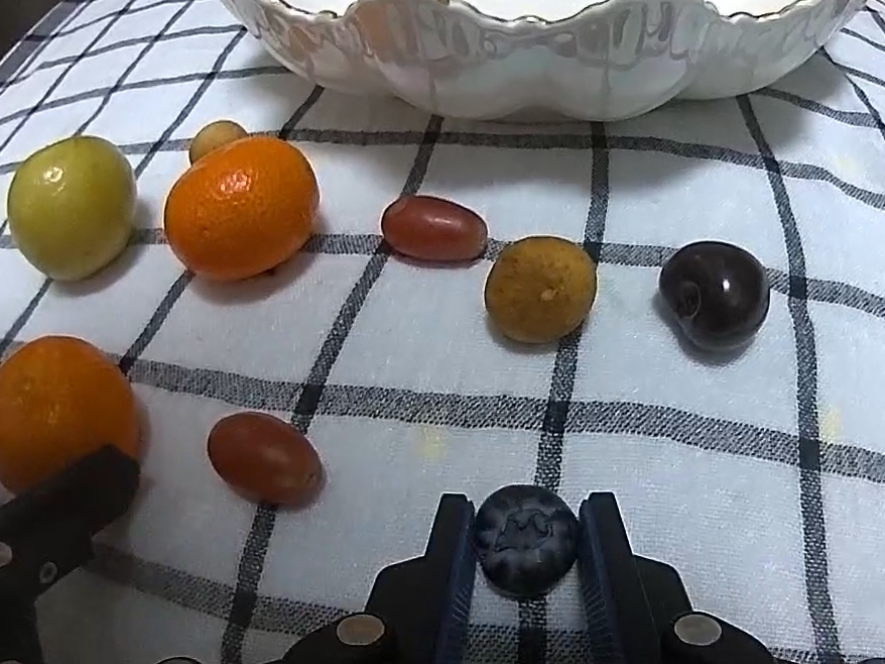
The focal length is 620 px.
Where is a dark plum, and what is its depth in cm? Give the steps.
Position in the image: (715, 296)
Edge pixels: (696, 241), (738, 347)
Size in the image = sqrt((738 - 696)**2 + (347 - 241)**2) = 114 px
Actual size ~ 2.8 cm
Distance = focal length * actual size / size in the image = 620 * 2.8 / 114 = 15.2 cm
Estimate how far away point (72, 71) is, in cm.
26.7
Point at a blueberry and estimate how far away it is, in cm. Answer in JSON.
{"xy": [525, 543], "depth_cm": 11.4}
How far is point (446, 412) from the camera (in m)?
0.147
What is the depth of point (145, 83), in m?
0.250
